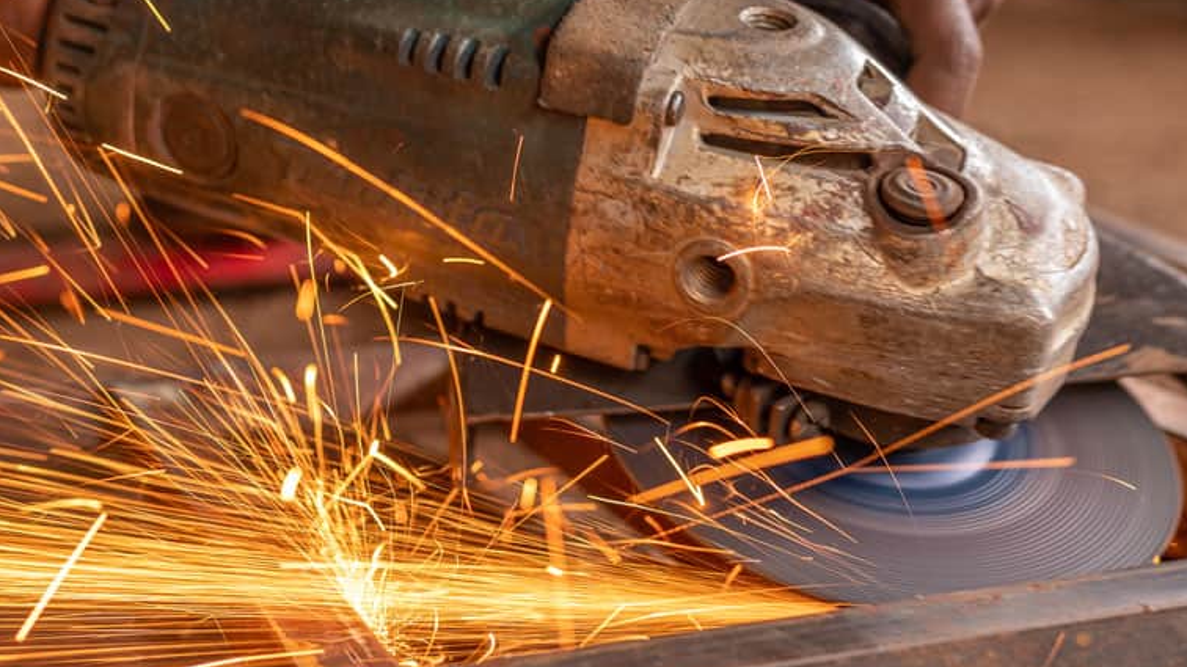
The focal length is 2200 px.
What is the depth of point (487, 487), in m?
0.718
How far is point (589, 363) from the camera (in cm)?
70.3
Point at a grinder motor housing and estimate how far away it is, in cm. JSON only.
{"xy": [573, 149], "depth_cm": 65.8}
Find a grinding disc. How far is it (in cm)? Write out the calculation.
Pixel: (942, 502)
Endpoints: (642, 487), (1179, 492)
Size in the image = sqrt((1179 - 642)^2 + (492 - 487)^2) = 537 px
Physical size ≈ 16.9 cm
Distance = focal length * physical size / size in the image = 2200 * 16.9 / 537 = 69.2 cm
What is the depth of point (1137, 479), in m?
0.704
